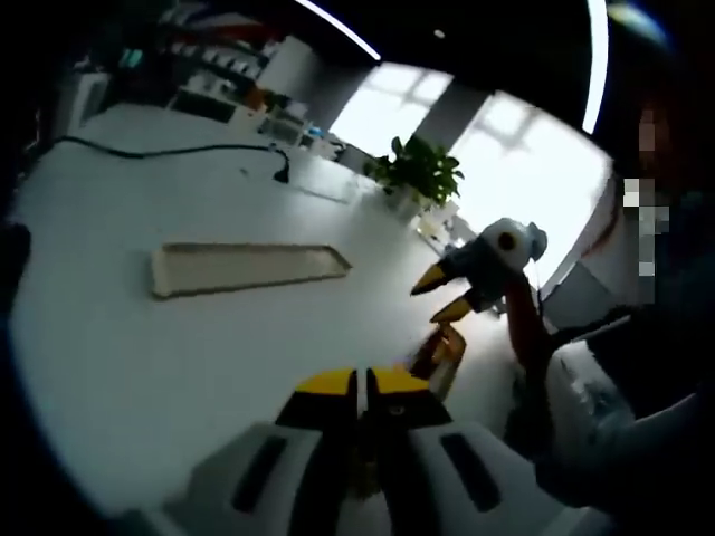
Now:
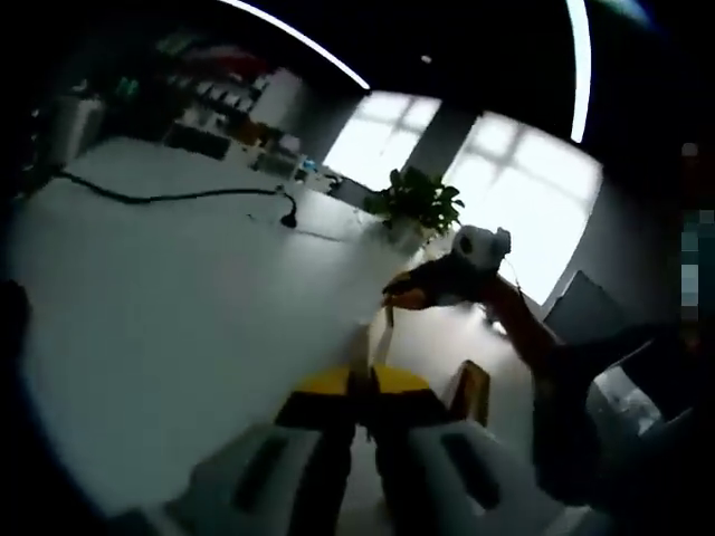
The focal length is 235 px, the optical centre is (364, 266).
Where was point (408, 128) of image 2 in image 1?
[417, 101]
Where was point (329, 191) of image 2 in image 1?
[334, 158]
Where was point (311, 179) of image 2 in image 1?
[317, 146]
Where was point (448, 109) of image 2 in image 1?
[459, 86]
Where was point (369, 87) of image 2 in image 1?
[380, 58]
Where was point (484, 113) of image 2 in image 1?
[496, 92]
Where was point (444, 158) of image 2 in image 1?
[451, 132]
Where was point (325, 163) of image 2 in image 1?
[331, 130]
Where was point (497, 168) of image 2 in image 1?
[505, 147]
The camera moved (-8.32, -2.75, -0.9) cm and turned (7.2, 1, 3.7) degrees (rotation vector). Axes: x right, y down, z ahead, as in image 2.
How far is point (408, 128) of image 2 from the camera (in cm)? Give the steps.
In image 1: (417, 101)
Lens distortion: too large to triangulate
Estimated depth ~ 313.1 cm
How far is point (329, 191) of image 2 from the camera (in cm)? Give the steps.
In image 1: (334, 158)
Lens distortion: too large to triangulate
Estimated depth ~ 343.8 cm
